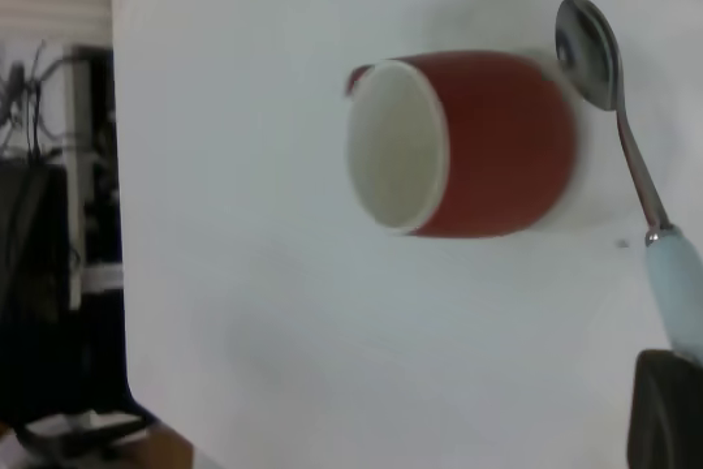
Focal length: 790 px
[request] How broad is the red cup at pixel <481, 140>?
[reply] It's about 11.1 cm across.
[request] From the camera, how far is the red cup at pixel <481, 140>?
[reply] The camera is 34.2 cm from the red cup at pixel <481, 140>.
